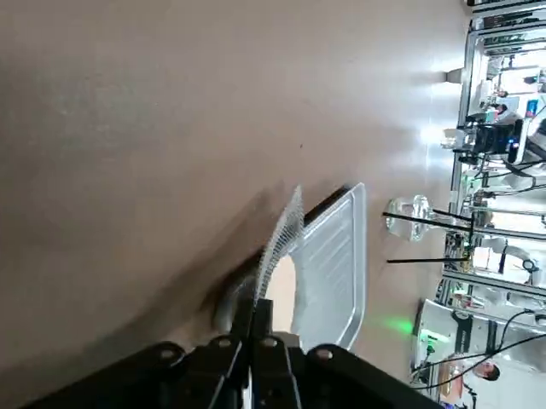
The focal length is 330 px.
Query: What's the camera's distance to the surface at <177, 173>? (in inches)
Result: Roughly 6.3 inches.
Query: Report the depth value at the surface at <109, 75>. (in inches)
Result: Roughly 5.0 inches.
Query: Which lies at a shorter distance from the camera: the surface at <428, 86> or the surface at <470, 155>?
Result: The surface at <428, 86>.
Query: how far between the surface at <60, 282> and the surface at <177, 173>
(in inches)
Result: Roughly 2.7 inches.
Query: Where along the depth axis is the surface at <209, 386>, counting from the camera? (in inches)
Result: Roughly 3.2 inches.
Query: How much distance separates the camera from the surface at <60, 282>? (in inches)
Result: Roughly 4.7 inches.
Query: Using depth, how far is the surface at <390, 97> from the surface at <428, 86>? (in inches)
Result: Roughly 13.3 inches.
